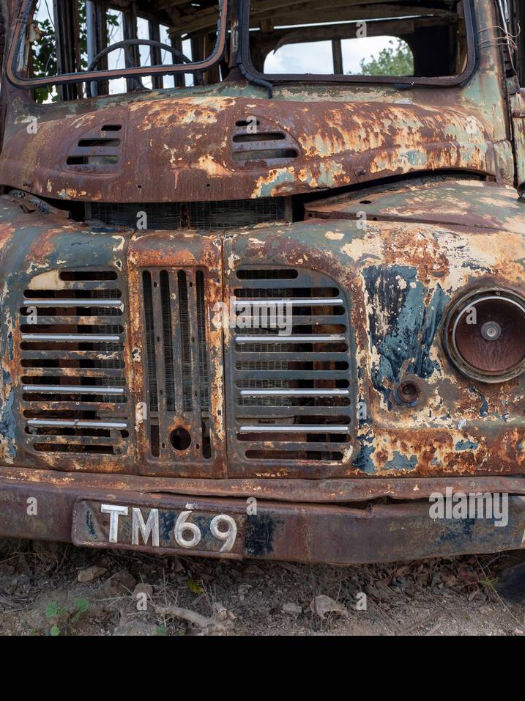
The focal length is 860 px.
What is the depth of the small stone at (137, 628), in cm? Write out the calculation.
Opposite edges: (114, 628), (157, 628)
Real size ≈ 15.4 cm
Size in the image = 157 - 114 = 43 px
Depth = focal length × real size / size in the image = 860 × 15.4 / 43 = 308.0 cm
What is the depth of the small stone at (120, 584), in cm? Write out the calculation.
Opposite edges: (104, 583), (136, 583)
Real size ≈ 12.5 cm
Size in the image = 136 - 104 = 32 px
Depth = focal length × real size / size in the image = 860 × 12.5 / 32 = 335.9 cm
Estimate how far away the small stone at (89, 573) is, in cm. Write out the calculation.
Opposite edges: (76, 578), (106, 569)
Real size ≈ 12.4 cm
Size in the image = √((106 - 76)² + (578 - 569)²) = 31 px
Depth = focal length × real size / size in the image = 860 × 12.4 / 31 = 344.0 cm
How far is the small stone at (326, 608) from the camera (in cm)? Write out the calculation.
Opposite edges: (311, 609), (345, 609)
Real size ≈ 12.6 cm
Size in the image = 345 - 311 = 34 px
Depth = focal length × real size / size in the image = 860 × 12.6 / 34 = 318.7 cm
